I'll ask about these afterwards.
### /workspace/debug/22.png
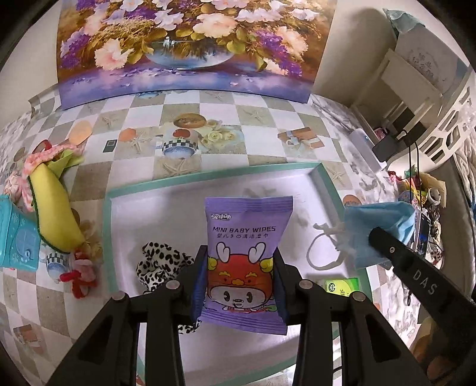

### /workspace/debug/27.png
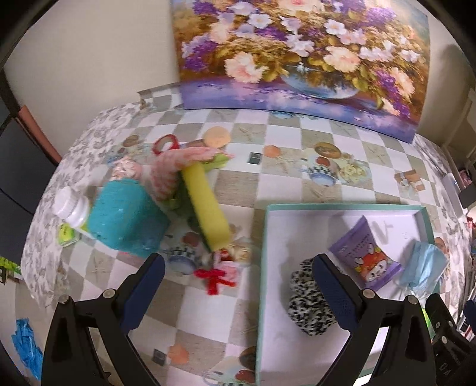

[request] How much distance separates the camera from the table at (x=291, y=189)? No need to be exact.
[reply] About 26cm.
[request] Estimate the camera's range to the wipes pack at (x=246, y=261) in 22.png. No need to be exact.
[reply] About 9cm.
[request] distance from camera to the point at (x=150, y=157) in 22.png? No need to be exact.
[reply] About 23cm.
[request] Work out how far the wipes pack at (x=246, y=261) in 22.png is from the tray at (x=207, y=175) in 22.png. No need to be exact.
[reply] About 14cm.
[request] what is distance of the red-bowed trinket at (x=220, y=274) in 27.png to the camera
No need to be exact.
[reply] About 20cm.
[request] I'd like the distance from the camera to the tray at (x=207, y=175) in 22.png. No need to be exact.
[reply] About 21cm.
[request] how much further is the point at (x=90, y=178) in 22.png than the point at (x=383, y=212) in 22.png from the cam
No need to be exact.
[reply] About 6cm.
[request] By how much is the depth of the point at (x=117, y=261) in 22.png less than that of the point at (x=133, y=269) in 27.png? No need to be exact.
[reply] 7cm.
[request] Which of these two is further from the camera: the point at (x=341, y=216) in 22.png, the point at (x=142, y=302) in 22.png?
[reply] The point at (x=341, y=216) in 22.png.
